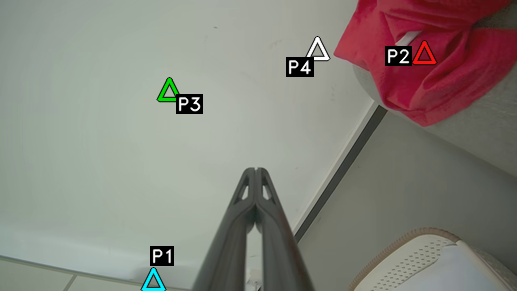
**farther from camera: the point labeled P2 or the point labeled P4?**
the point labeled P4

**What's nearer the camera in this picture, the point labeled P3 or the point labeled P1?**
the point labeled P3

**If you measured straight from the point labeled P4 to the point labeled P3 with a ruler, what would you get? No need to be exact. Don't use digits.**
forty-four centimetres

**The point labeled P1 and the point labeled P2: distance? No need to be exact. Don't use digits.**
one hundred thirty-two centimetres

